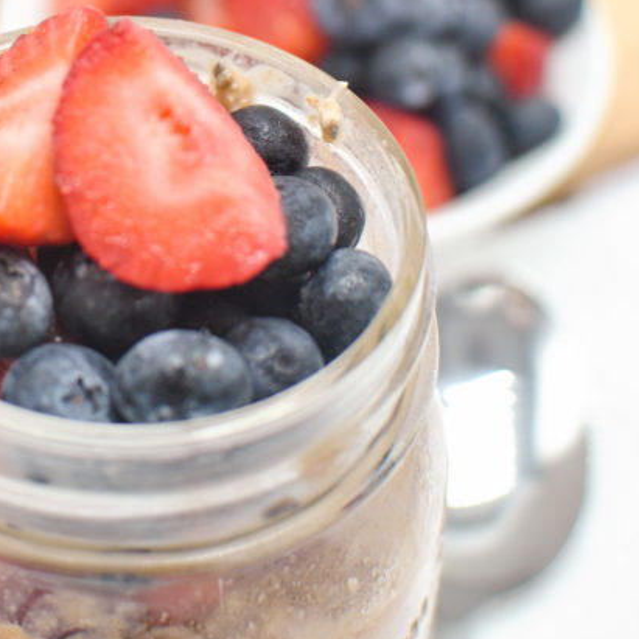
1. What's the distance from my viewpoint to the red strawberry slice near (159,171)? [millimetres] Return JSON.
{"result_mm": 339}
2. Can u tell how long the red strawberry slice near (159,171) is
[millimetres] Return JSON.
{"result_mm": 37}
3. Would a ruler show the red strawberry slice near (159,171) as wider than 49 millimetres? Return JSON.
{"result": false}
